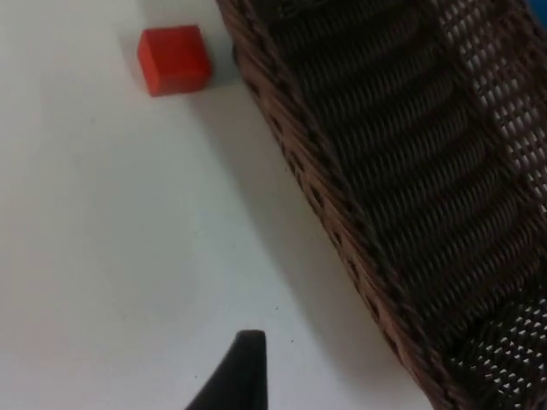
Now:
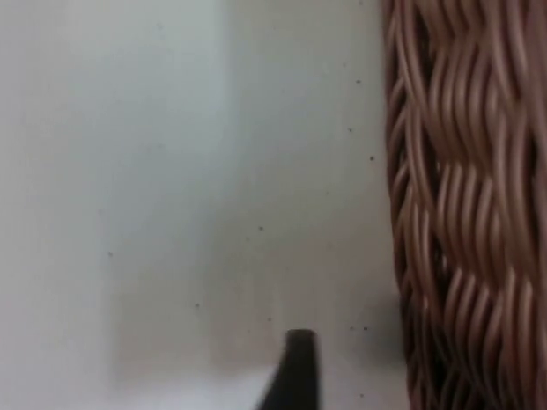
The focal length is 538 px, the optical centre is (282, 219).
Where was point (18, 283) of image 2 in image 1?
[176, 251]
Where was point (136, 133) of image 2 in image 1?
[198, 190]
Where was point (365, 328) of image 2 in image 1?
[316, 241]
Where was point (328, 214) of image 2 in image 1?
[281, 198]
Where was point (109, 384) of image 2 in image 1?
[218, 282]
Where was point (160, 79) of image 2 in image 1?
[200, 169]
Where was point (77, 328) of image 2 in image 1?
[200, 263]
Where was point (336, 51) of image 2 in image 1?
[260, 136]
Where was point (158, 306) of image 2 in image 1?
[226, 249]
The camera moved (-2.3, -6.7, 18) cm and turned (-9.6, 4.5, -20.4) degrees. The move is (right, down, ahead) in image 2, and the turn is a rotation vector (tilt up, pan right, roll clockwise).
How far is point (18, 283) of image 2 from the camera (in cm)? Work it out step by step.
Match in image 1: (176, 251)
Lens distortion: small
Without the rotation = (176, 251) rotated by (9.6, -4.5, 20.4) degrees = (142, 114)
Parallax in y = 114 − 283 = -169 px
Pixels from centre = 114 − 219 = -105 px
Depth = (focal length × move down − pixels from centre × move ahead) ÷ parallax = (538 × (-6.7) − (-105) × 18) ÷ (-169) = (-3604.6 − (-1890)) ÷ (-169) = -1714.6 ÷ (-169) = 10.1 cm
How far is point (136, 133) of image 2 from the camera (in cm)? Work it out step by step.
Match in image 1: (198, 190)
Lens distortion: small
Without the rotation = (198, 190) rotated by (9.6, -4.5, 20.4) degrees = (184, 62)
Parallax in y = 62 − 133 = -71 px
Pixels from centre = 62 − 219 = -157 px
Depth = (focal length × move down − pixels from centre × move ahead) ÷ parallax = (538 × (-6.7) − (-157) × 18) ÷ (-71) = (-3604.6 − (-2826)) ÷ (-71) = -778.6 ÷ (-71) = 11.0 cm
